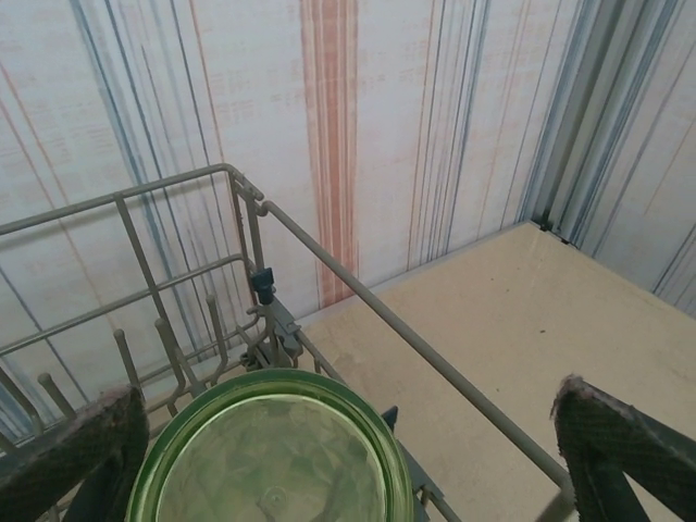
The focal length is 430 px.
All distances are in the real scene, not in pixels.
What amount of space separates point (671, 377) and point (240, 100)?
37.6 cm

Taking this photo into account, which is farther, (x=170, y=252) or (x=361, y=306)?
(x=361, y=306)

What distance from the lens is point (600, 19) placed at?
38.6 cm

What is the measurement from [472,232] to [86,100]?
0.386m

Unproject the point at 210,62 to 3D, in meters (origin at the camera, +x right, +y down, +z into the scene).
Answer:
(-0.078, -0.115, 0.247)

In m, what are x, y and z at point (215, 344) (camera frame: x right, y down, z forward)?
(-0.095, 0.064, 0.314)

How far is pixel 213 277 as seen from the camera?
1.049 ft

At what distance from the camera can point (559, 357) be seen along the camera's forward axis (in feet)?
1.115

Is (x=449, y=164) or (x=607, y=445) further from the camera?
(x=449, y=164)

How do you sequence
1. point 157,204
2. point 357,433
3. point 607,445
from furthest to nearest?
point 157,204, point 357,433, point 607,445

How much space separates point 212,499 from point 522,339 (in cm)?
32.0

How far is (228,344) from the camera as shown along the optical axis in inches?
12.81

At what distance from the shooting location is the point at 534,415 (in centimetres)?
30.0

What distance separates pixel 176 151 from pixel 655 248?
1.541 ft

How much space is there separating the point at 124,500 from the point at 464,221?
0.426 m

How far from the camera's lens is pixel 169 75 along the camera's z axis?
240 mm

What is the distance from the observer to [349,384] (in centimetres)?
32.2

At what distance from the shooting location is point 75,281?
10.73 inches

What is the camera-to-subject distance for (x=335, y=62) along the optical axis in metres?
0.288

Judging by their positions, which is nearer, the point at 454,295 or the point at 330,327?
the point at 330,327

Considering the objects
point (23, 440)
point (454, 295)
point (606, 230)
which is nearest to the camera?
point (23, 440)

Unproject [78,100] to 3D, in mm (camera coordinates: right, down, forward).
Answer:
(-141, -84, 223)

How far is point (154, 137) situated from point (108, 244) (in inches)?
3.00
